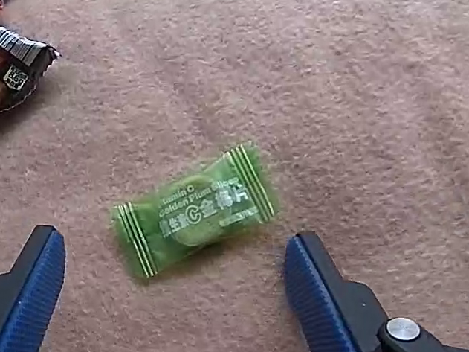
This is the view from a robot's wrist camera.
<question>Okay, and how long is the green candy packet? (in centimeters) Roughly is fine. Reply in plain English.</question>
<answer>Best guess, 5 cm.</answer>
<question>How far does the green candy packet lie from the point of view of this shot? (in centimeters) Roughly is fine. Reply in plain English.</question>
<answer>13 cm from the camera.</answer>
